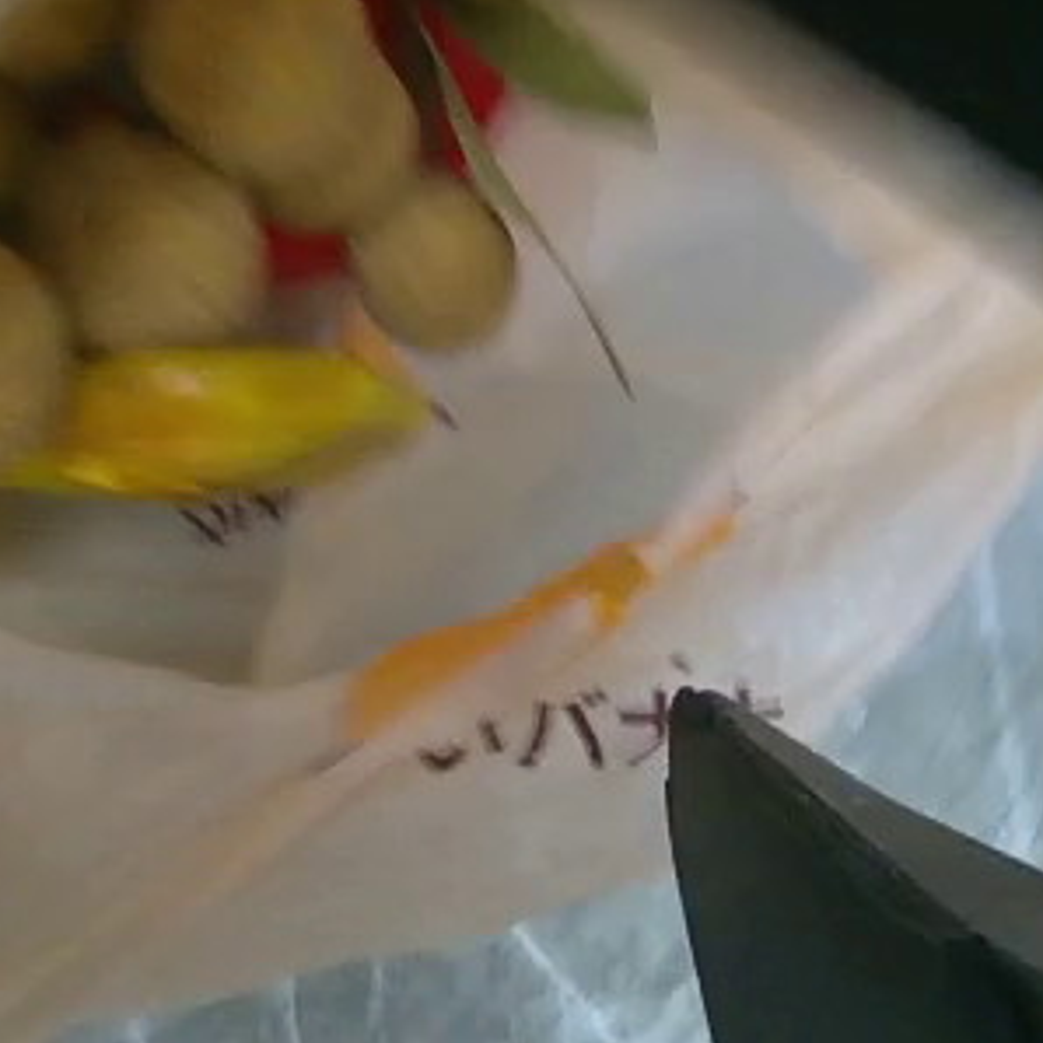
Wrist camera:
**Question:** Give me the depth of the bag seen at (x=344, y=719). Use a full sentence.
**Answer:** The bag seen at (x=344, y=719) has a depth from the camera of 159 millimeters.

**Question:** how wide the fruit seen at (x=439, y=264) is? Use a full sentence.
**Answer:** A grasp on the fruit seen at (x=439, y=264) requires a jaw opening of about 19 millimeters.

**Question:** Depth reading at the fruit seen at (x=439, y=264)? Use a full sentence.
**Answer:** From the viewpoint of this photo, the fruit seen at (x=439, y=264) is 165 millimeters away.

